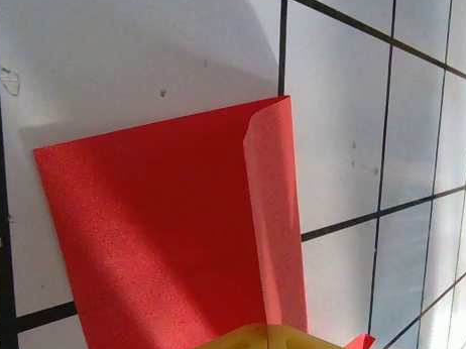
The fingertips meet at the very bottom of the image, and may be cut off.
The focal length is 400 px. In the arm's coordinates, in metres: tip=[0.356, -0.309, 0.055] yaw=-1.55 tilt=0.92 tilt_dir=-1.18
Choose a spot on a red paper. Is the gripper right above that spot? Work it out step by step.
Red paper: at (175, 211)
Spot straight below the gripper: (155, 298)
Gap right in the picture ≈ 0.009 m
Gap up in the picture ≈ 0.026 m
Picture right, in the arm's axes = (cos(yaw), sin(yaw)) = (cos(-1.55), sin(-1.55)) = (0.021, -1.000)
Picture up, in the arm's axes = (-sin(yaw), cos(yaw)) = (1.000, 0.021)
Move = gap right × picture right + gap up × picture up = 0.009 × (0.021, -1.000) + 0.026 × (1.000, 0.021) = (0.026, -0.008) m
Goal = tip + move = (0.356, -0.309) + (0.026, -0.008) = (0.382, -0.317) m
Length of the move = √(0.026² + (-0.008)²) = 0.027 m
Lined up (within 0.02 m)? 0.027 ≥ 0.02, so no
